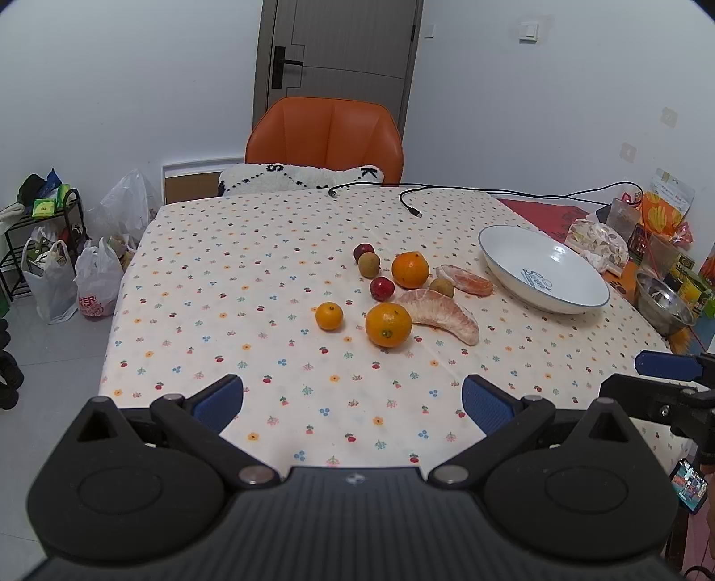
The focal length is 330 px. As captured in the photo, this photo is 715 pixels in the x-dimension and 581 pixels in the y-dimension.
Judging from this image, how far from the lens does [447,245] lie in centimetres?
47.4

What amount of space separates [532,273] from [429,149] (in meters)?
1.439

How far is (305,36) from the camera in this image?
129.4 centimetres

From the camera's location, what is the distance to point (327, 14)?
4.093 feet

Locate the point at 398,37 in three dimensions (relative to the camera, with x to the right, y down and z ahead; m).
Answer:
(0.247, -1.484, 1.447)

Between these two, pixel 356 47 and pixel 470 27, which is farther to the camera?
pixel 356 47

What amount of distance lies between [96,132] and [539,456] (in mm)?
1936

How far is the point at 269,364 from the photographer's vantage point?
0.261 meters

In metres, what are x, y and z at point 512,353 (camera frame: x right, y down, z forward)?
(0.157, 0.055, 0.303)

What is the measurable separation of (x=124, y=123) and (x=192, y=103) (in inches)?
14.78

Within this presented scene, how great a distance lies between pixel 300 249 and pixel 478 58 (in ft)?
4.630

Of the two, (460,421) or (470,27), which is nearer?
(460,421)

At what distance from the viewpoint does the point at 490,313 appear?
0.352 m

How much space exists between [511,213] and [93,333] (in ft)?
5.347

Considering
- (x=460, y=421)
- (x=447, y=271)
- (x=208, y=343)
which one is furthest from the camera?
(x=447, y=271)

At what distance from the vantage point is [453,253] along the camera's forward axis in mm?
459

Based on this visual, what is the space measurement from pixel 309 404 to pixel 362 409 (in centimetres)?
3.9

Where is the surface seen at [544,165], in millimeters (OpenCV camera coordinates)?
(704, -495, 1016)

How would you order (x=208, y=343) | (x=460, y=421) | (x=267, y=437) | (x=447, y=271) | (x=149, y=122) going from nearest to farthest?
1. (x=267, y=437)
2. (x=460, y=421)
3. (x=208, y=343)
4. (x=447, y=271)
5. (x=149, y=122)

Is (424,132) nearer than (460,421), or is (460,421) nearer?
(460,421)

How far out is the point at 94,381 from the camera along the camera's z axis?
97.2 centimetres

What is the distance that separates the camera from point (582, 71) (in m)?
0.729

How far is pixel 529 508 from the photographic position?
4.5cm
